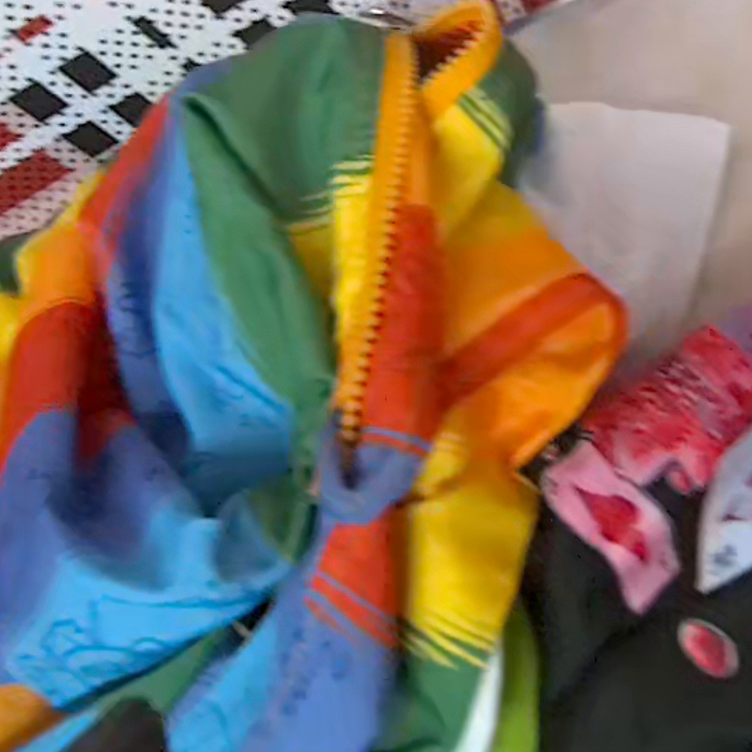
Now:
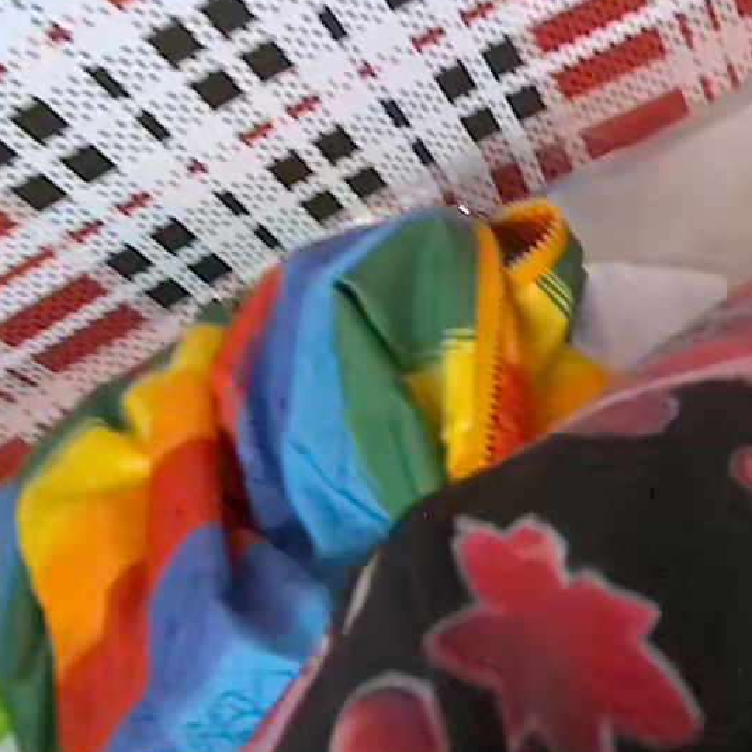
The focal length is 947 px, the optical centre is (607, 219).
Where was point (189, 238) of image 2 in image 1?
[106, 74]
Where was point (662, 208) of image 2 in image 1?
[655, 39]
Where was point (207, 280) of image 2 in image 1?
[133, 123]
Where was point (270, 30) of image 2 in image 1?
out of view
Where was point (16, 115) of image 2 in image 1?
out of view
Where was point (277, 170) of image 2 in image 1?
out of view
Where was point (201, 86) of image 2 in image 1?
out of view
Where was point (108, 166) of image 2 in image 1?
out of view
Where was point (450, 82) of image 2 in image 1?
out of view
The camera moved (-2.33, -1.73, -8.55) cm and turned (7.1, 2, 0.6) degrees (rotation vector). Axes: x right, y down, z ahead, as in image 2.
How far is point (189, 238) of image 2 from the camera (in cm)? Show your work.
Match in image 1: (106, 74)
Lens distortion: small, but non-square pixels can throw off triangulation
Estimated depth ≈ 56.4 cm
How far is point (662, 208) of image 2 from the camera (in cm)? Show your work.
Match in image 1: (655, 39)
Lens distortion: small, but non-square pixels can throw off triangulation
Estimated depth ≈ 53.0 cm
